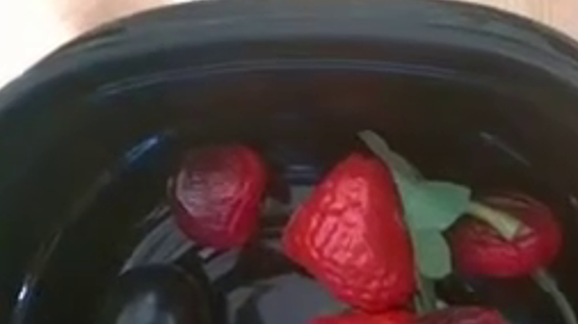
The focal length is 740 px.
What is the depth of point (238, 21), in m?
0.13
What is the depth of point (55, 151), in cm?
14.7
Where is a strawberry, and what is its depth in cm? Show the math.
Position in the image: (346, 238)
Endpoints: (313, 190), (415, 278)
Apparent size = sqrt((415 - 313)^2 + (278 - 190)^2) = 135 px
True size: about 2.9 cm
Distance from the camera = focal length * true size / apparent size = 740 * 2.9 / 135 = 15.9 cm
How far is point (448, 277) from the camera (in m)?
0.15
